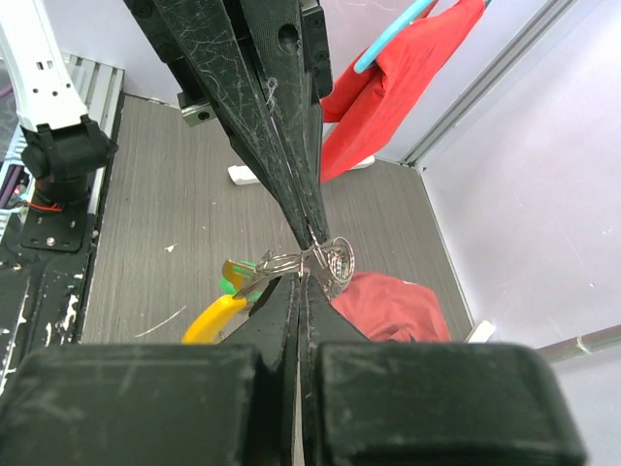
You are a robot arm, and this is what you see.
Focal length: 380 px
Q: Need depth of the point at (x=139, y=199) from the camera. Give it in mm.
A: Approximately 608 mm.
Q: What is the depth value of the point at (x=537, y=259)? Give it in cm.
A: 70.3 cm from the camera.
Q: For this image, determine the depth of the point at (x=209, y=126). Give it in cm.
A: 76.0 cm.
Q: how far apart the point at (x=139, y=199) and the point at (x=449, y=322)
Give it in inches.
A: Somewhere around 24.4 in.
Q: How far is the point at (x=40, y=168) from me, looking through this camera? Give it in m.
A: Roughly 0.443 m.
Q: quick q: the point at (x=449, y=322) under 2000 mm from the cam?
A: Yes.
